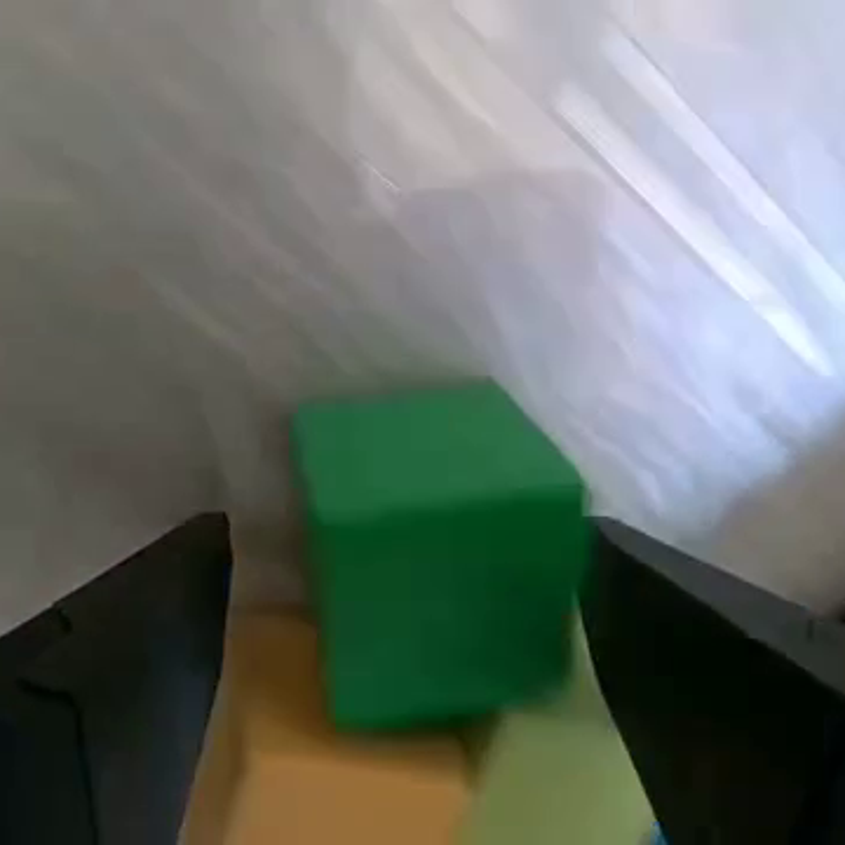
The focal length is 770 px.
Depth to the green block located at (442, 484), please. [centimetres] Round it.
8 cm

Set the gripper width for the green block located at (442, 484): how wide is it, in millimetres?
30 mm

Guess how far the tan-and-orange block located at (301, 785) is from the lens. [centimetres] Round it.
9 cm

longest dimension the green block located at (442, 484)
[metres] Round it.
0.04 m

